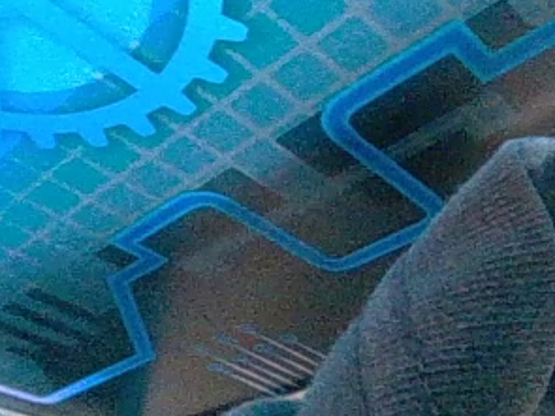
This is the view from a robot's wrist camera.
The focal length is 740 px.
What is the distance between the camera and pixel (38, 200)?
22.0 inches.
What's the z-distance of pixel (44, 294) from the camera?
26.6 inches.
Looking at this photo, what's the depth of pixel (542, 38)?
15.5 inches.
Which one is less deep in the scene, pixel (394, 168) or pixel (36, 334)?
Pixel (394, 168).
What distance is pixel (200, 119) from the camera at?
18.6 inches.
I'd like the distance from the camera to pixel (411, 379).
3.1 inches.
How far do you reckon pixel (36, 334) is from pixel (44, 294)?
3.5 inches.
